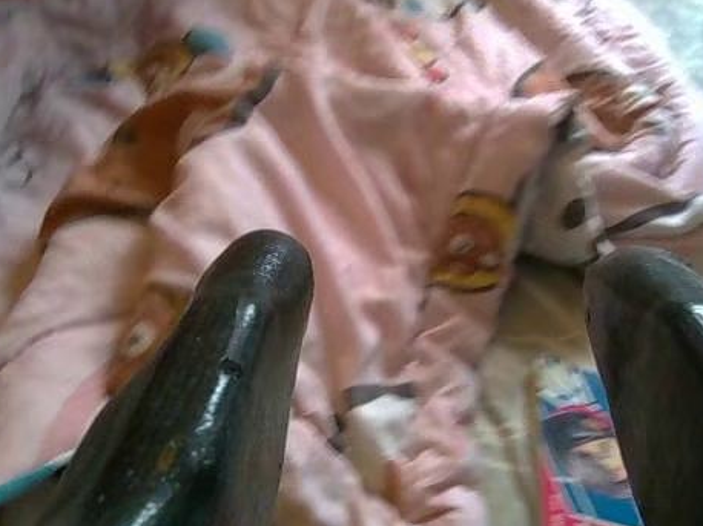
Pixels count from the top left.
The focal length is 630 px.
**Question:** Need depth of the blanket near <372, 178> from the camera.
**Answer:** About 0.395 meters

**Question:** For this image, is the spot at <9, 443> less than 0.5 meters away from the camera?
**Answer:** Yes

